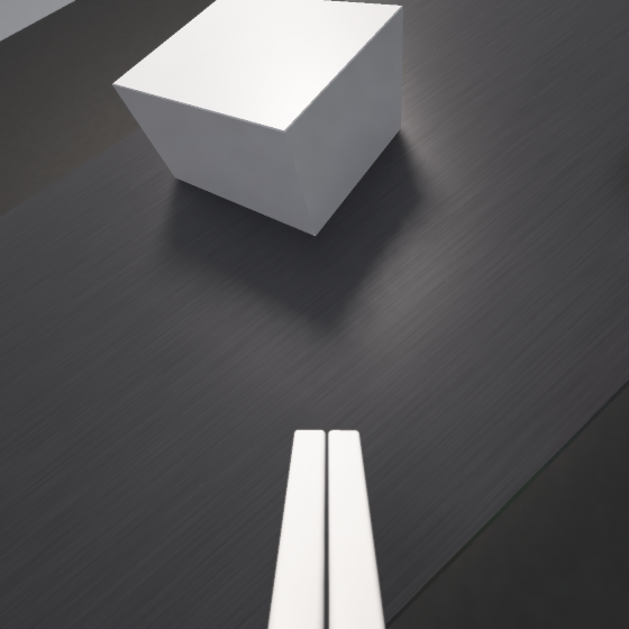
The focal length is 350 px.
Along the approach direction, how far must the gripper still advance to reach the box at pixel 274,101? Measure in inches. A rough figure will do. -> 6 inches or so.
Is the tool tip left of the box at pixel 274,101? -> no
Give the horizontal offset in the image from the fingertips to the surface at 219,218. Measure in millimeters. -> Best guess: 98 millimeters left.
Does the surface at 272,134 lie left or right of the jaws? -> Looks like left.
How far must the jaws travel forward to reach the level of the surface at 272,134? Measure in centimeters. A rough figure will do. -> About 14 centimeters.
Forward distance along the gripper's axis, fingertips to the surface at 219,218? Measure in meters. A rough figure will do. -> The surface at 219,218 is 0.23 meters ahead.
